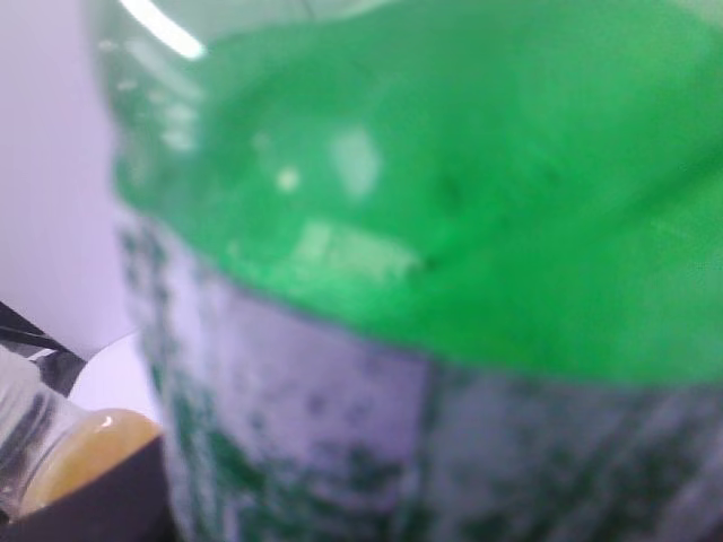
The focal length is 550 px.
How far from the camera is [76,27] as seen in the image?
382 millimetres

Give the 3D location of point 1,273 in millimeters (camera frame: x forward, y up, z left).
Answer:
(510, -18, 331)

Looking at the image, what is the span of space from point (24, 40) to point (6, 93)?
4.6 cm

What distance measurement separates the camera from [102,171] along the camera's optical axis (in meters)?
0.448

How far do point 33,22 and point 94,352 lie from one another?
12.96 inches

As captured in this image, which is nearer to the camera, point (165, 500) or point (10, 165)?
point (165, 500)

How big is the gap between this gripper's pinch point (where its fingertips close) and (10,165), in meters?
0.442

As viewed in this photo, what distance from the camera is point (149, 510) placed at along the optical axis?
0.217 feet

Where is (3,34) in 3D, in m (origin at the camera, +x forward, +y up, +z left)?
(0.384, 0.151, 0.248)

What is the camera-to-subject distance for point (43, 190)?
458 millimetres

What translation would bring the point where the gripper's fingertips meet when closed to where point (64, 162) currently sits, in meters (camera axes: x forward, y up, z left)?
(0.323, 0.106, 0.239)

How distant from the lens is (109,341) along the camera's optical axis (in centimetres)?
56.6

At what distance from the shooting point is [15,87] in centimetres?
40.6

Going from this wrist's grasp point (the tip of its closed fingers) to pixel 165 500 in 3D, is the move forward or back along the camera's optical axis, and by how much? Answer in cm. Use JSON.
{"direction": "back", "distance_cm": 5.1}

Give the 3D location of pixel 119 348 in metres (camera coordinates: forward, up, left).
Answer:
(0.550, -0.093, 0.242)

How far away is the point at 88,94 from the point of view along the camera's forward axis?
1.344 ft

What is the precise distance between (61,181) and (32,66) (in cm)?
9.4

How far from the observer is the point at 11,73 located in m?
0.401

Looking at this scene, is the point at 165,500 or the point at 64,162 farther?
the point at 64,162

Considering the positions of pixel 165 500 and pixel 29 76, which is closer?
pixel 165 500

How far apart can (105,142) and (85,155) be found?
0.021m

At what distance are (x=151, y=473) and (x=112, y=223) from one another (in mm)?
448

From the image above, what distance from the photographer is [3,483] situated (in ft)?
0.565

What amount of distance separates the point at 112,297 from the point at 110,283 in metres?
0.018
